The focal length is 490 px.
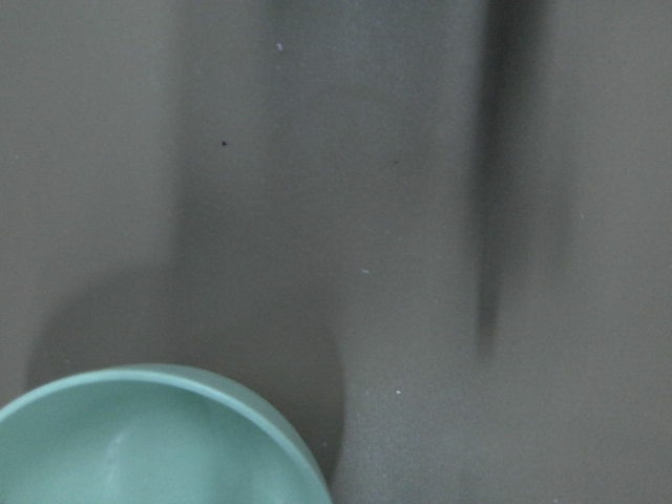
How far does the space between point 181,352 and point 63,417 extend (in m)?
0.049

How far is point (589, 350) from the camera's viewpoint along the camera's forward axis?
0.667ft

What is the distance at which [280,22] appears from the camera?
0.194 metres

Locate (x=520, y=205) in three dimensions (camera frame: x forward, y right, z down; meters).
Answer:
(0.199, 0.075, -0.018)

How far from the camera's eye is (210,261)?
7.99 inches

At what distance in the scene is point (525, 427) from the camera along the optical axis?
0.207m

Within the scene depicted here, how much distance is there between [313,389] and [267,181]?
0.090 m

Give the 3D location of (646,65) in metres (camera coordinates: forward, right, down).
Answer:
(0.193, 0.123, -0.074)

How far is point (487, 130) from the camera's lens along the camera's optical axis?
196mm

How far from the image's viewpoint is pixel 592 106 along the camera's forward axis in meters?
0.195

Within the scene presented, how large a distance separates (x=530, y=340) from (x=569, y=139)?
8.4 centimetres

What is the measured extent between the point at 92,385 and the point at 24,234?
0.083 metres

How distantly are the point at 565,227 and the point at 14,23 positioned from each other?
24.0cm

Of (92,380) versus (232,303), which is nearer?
(92,380)

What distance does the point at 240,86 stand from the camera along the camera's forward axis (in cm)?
19.7

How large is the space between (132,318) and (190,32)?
12.0 centimetres

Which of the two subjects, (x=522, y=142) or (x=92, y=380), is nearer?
(x=92, y=380)

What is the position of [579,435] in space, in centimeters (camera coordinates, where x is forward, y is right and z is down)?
(20.7, 10.3, 7.9)

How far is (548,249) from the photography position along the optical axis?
0.656 ft

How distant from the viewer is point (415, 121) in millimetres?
196
